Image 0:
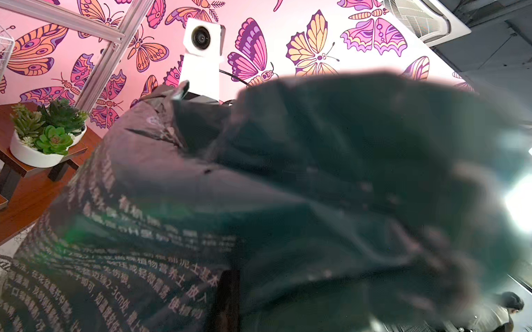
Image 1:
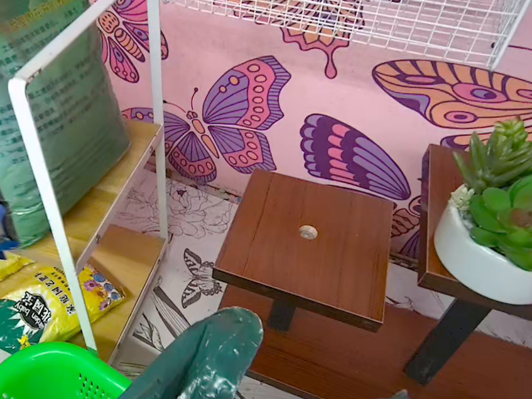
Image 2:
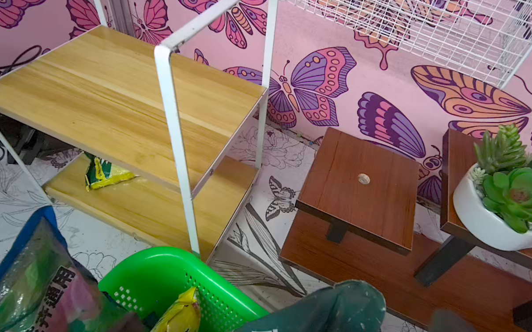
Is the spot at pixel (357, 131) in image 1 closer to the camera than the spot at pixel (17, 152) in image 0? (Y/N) N.
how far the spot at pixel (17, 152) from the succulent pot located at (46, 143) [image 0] Approx. 45 mm.
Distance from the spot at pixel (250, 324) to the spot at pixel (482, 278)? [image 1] Approx. 196 mm.
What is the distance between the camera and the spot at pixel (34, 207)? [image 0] Approx. 528 mm.
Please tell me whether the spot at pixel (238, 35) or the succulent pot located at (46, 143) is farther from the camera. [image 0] The spot at pixel (238, 35).
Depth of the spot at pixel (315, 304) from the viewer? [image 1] Approx. 389 mm.
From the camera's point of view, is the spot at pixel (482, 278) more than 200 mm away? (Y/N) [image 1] Y.
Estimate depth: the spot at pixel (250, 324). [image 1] Approx. 178 mm.
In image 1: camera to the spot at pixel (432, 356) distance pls Approx. 487 mm.
